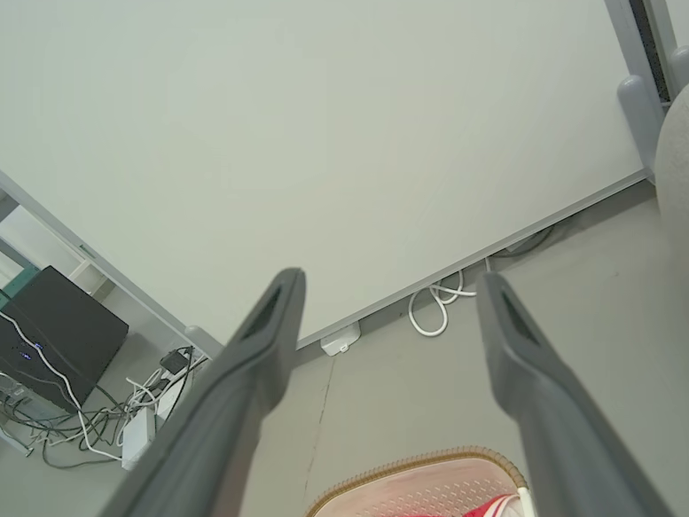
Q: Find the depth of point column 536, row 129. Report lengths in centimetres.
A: 66.8 cm
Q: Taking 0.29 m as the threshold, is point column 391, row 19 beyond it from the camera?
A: yes
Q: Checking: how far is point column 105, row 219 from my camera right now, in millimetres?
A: 852 mm
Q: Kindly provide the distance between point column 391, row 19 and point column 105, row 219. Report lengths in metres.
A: 0.624 m
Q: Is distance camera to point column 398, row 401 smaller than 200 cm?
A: yes
